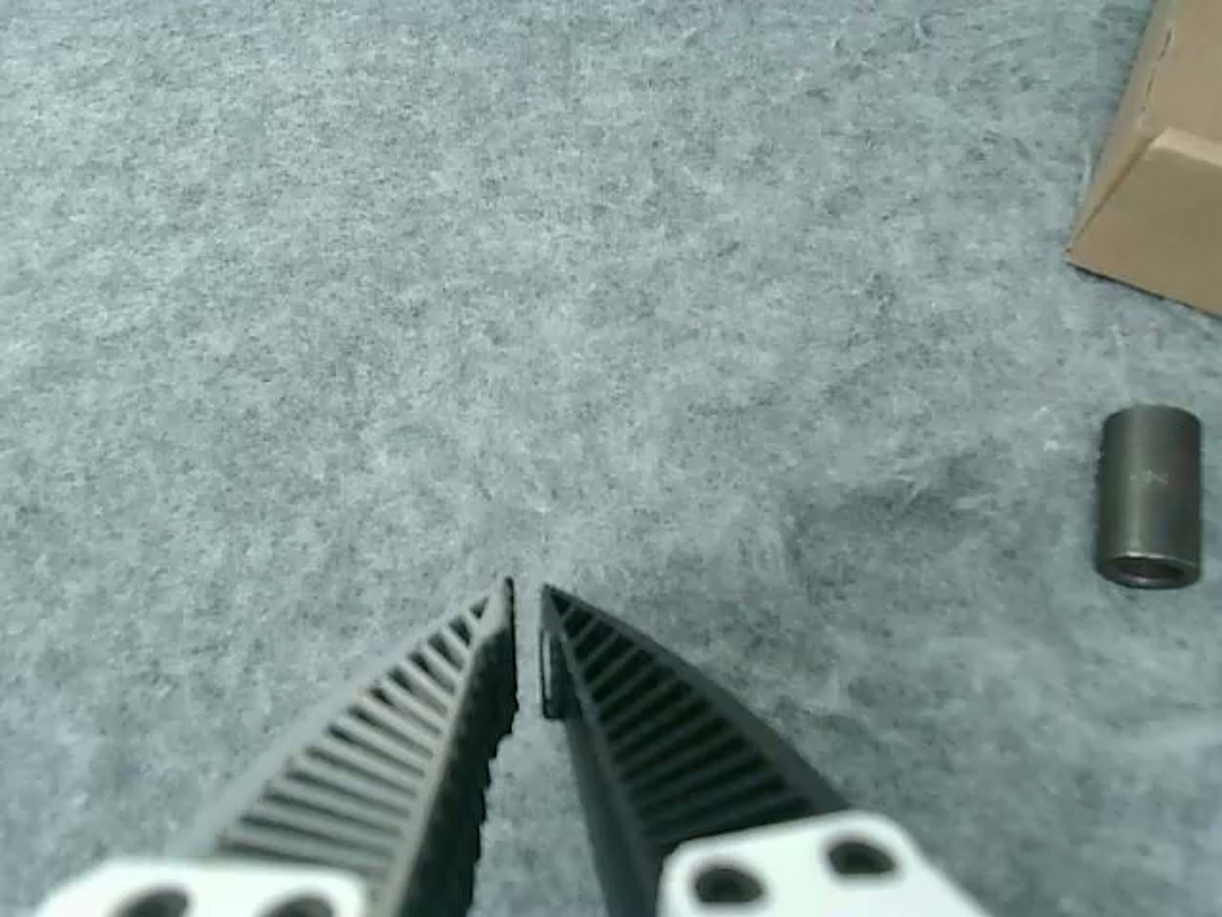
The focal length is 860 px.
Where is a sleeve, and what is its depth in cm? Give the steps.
Location: (1150, 497)
Endpoints: (1148, 405), (1148, 589)
Size in pixels = 589 - 405 = 184 px
Actual size ~ 3.6 cm
Distance = focal length * actual size / size in pixels = 860 * 3.6 / 184 = 16.8 cm
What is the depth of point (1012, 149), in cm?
21.8
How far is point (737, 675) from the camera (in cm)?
17.1
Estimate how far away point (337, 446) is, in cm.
20.1
